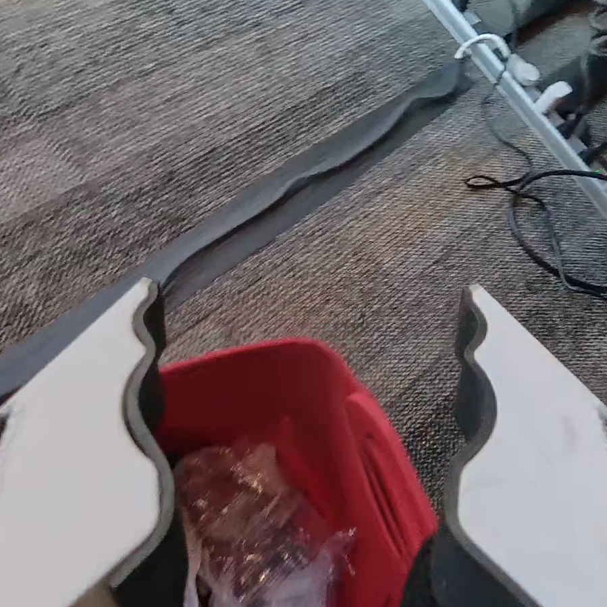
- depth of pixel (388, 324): 0.798 m
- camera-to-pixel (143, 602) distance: 0.067 m
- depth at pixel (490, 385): 0.097 m
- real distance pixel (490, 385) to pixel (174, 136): 0.812 m
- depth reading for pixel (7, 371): 0.642 m
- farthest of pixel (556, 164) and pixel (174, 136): Pixel (556, 164)
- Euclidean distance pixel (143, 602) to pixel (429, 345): 0.763 m
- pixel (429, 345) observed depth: 0.799 m
